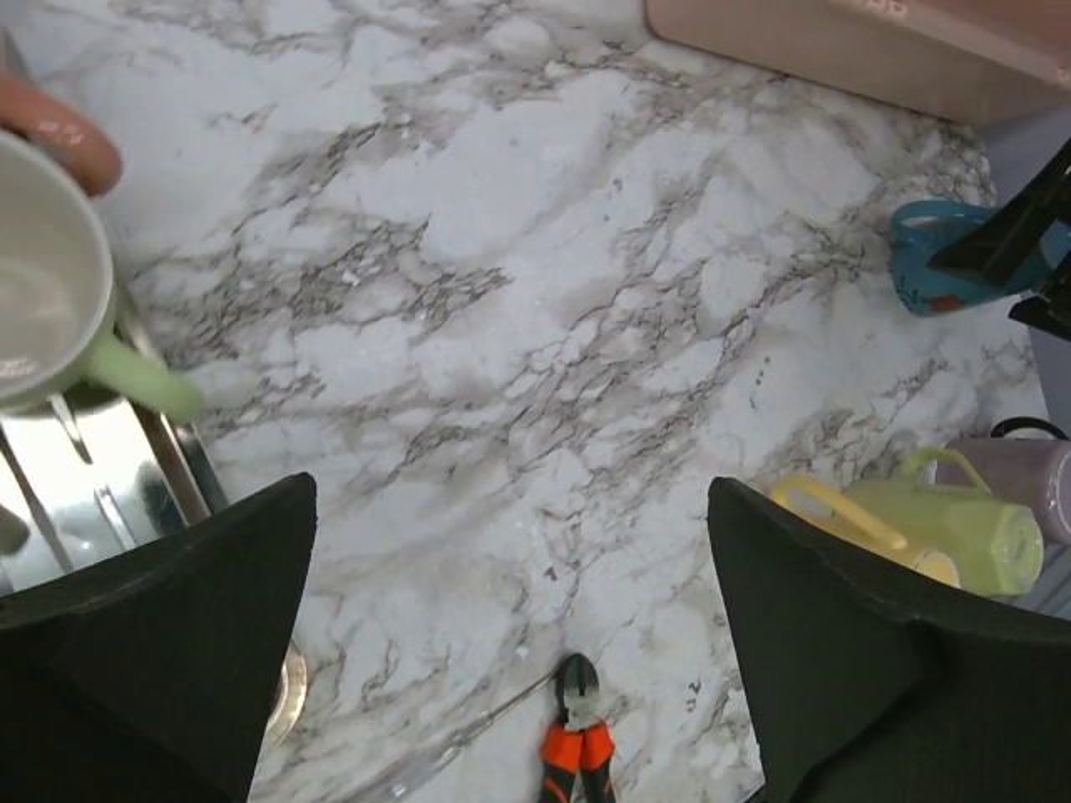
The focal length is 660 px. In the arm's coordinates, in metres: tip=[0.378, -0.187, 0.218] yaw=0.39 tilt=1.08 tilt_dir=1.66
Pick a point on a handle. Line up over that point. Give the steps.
Handle: at (30, 112)
Where the gripper would land: (331, 492)
Offset right in the image ≈ -0.114 m
Offset up in the image ≈ 0.118 m
Image right, in the arm's axes = (cos(yaw), sin(yaw)) = (cos(0.39), sin(0.39)) = (0.925, 0.380)
Image up, in the arm's axes = (-sin(yaw), cos(yaw)) = (-0.380, 0.925)
Move = offset right × image right + offset up × image up = -0.114 × (0.925, 0.380) + 0.118 × (-0.380, 0.925) = (-0.150, 0.066) m
Goal = tip + move = (0.378, -0.187) + (-0.150, 0.066) = (0.228, -0.121) m
Length of the move = √((-0.150)² + 0.066²) = 0.164 m
Lined up before moving (within 0.02 m)? 0.164 ≥ 0.02, so no
